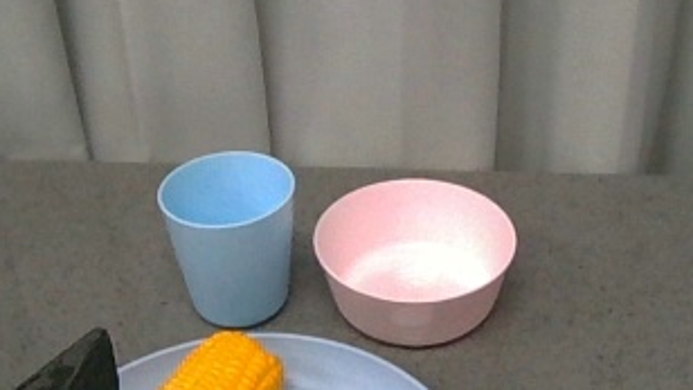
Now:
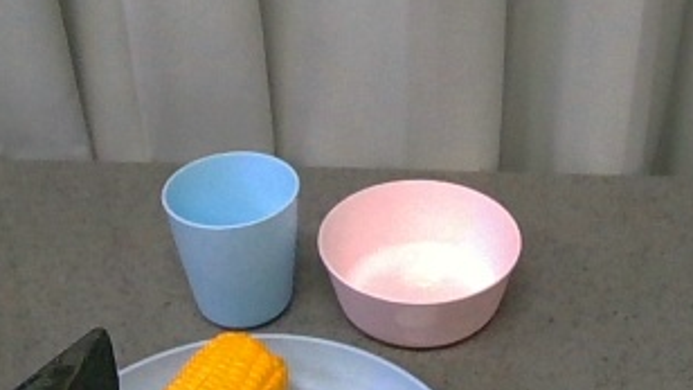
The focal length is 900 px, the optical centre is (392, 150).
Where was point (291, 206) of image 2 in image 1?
[287, 205]
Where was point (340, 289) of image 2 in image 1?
[336, 288]
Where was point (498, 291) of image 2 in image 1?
[493, 290]
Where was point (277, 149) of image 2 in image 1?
[274, 149]
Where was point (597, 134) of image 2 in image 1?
[592, 133]
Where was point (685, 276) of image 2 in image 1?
[679, 274]
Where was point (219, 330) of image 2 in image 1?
[215, 329]
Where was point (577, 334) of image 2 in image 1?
[572, 333]
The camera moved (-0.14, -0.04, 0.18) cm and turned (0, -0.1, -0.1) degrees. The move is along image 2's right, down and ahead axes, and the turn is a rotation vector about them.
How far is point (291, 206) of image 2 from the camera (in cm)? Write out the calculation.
Same point in image 1: (287, 205)
Lens distortion: small
With the camera's turn undone = (287, 205) rotated by (0, 0.1, 0.1) degrees = (288, 205)
Disparity in x = 288 - 291 = -3 px, too small to triangulate
Estimated depth ~ 49.7 cm
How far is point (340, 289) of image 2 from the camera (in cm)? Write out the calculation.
Same point in image 1: (336, 288)
Lens distortion: small
With the camera's turn undone = (336, 288) rotated by (0, 0.1, 0.1) degrees = (337, 288)
Disparity in x = 337 - 340 = -3 px, too small to triangulate
Estimated depth ~ 49.6 cm
